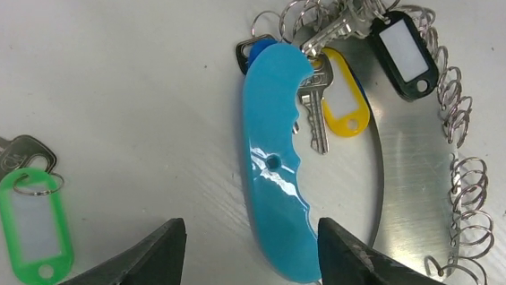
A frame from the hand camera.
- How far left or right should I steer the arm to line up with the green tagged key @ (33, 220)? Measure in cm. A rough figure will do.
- 9 centimeters left
